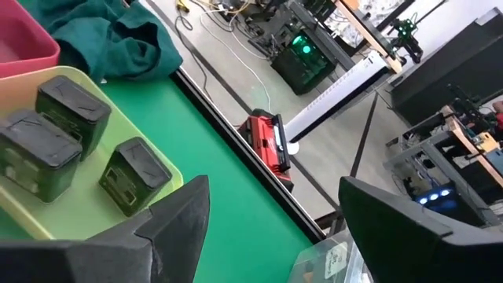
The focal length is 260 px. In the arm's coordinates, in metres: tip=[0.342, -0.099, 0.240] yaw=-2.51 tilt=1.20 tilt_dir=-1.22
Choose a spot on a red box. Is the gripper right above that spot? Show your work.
Red box: at (28, 46)
Where the gripper would land: below the picture
Error right in the picture ≈ -0.199 m
Error up in the picture ≈ 0.225 m
Picture right, in the arm's axes = (cos(yaw), sin(yaw)) = (cos(-2.51), sin(-2.51)) = (-0.807, -0.590)
Picture up, in the arm's axes = (-sin(yaw), cos(yaw)) = (0.590, -0.807)
Move = error right · picture right + error up · picture up = -0.199 · (-0.807, -0.590) + 0.225 · (0.590, -0.807) = (0.293, -0.064) m
Goal = tip + move = (0.342, -0.099) + (0.293, -0.064) = (0.635, -0.163) m
Length of the move = √(0.293² + (-0.064)²) = 0.300 m
Lined up (within 0.02 m)? 0.300 ≥ 0.02, so no
